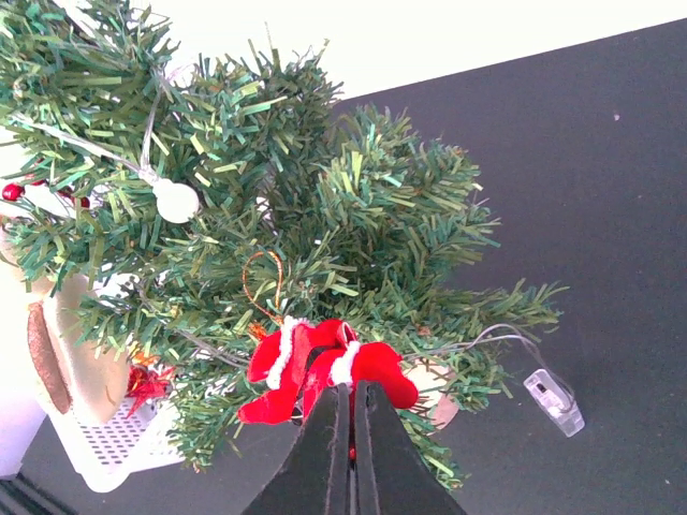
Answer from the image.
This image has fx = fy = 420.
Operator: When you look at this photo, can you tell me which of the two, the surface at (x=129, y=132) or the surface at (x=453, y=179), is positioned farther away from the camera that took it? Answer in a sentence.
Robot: The surface at (x=453, y=179) is further away.
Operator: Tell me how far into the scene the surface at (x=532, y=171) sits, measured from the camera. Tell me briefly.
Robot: 475 mm.
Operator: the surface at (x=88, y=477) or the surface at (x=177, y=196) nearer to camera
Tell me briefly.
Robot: Should be the surface at (x=177, y=196).
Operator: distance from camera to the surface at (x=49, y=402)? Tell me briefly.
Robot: Roughly 178 mm from the viewpoint.
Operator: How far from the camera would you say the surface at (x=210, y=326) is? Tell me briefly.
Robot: 153 mm.
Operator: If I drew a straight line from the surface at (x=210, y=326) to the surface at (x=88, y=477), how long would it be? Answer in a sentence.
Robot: That's roughly 386 mm.
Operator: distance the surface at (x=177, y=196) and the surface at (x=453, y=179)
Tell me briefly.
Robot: About 138 mm, straight-line.
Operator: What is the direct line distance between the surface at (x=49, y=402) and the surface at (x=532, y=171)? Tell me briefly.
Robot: ~483 mm
